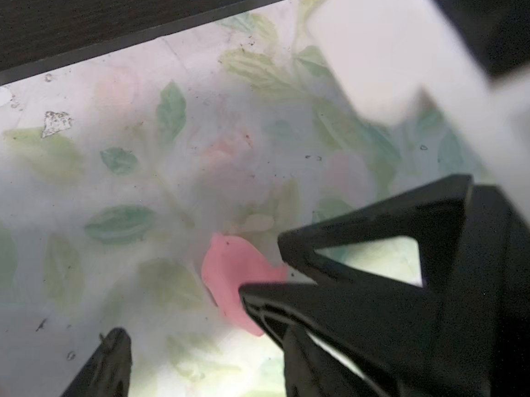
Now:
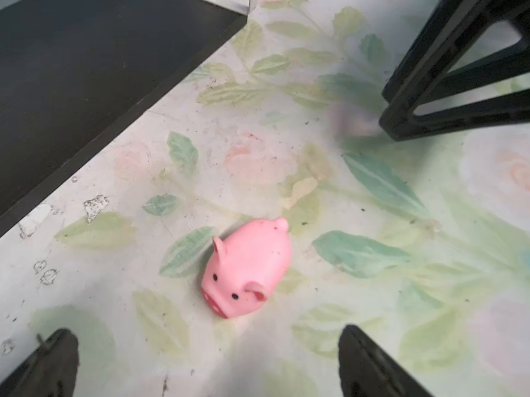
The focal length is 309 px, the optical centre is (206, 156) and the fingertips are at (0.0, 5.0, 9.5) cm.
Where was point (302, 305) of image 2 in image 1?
[186, 324]
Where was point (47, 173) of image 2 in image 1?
[19, 61]
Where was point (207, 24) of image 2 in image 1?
out of view
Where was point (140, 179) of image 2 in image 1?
[113, 119]
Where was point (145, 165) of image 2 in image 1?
[126, 106]
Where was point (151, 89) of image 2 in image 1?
[177, 18]
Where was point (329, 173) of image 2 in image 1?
[290, 222]
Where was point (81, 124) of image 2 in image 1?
[80, 18]
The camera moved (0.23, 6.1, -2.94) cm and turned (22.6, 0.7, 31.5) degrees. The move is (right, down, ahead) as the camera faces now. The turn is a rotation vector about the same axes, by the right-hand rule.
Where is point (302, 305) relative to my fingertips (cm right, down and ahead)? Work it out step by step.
Match in image 1: (186, 324)
Lens distortion: small
Corrected for the turn = (186, 324) rotated by (-22.6, -0.7, -31.5) degrees = (341, 510)
Parallax in y = 510 - 305 = 205 px
Pixels from centre = 510 - 156 = 354 px
Depth = (focal length * move down - pixels from centre * move ahead) / parallax = (309 * 6.1 - 354 * (-2.94)) / 205 = (1884.9 - (-1040.76)) / 205 = 2925.66 / 205 = 14.3 cm
Right of the camera: about 4.4 cm
Down from the camera: about 6.4 cm
From the fingertips = (right, down, depth) - fingertips = (4.4, 6.4, 14.3) - (0.0, 5.0, 9.5) = (4.4, 1.4, 4.8) cm
Would closing now pinch that exact spot? no
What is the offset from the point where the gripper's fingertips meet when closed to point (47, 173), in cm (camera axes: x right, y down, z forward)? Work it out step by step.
Match in image 1: (19, 61)
Lens distortion: small
Corrected for the turn = (19, 61) rotated by (-22.6, -0.7, -31.5) degrees = (20, 295)
Parallax in y = 295 - 173 = 122 px
Pixels from centre = 295 - 156 = 139 px
Depth = (focal length * move down - pixels from centre * move ahead) / parallax = (309 * 6.1 - 139 * (-2.94)) / 122 = (1884.9 - (-408.66)) / 122 = 2293.56 / 122 = 18.8 cm
Right of the camera = (x - centre x) * depth / focal length = (47 - 206) * 18.8 / 309 = -9.7 cm
Down from the camera = (y - centre y) * depth / focal length = (173 - 156) * 18.8 / 309 = 1.0 cm
From the fingertips = (right, down, depth) - fingertips = (-9.7, 1.0, 18.8) - (0.0, 5.0, 9.5) = (-9.7, -4.0, 9.3) cm
Would closing now pinch that exact spot? no
